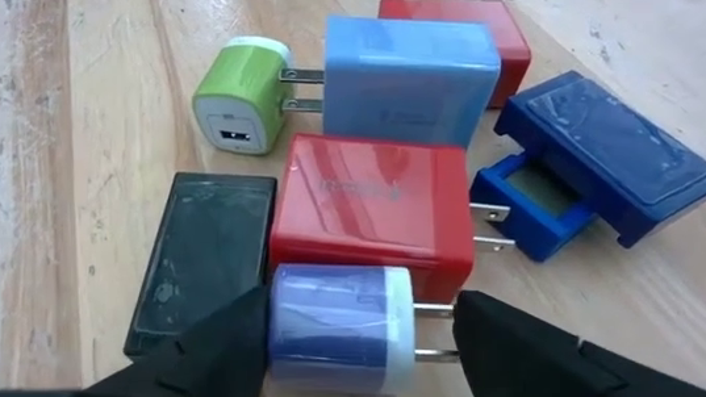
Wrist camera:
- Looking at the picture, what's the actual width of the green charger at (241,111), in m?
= 0.031
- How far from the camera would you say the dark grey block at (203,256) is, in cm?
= 12.2
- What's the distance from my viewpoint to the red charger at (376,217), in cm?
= 12.1
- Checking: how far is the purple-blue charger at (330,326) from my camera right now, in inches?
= 4.0
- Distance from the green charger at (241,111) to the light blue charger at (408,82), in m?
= 0.057
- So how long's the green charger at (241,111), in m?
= 0.045
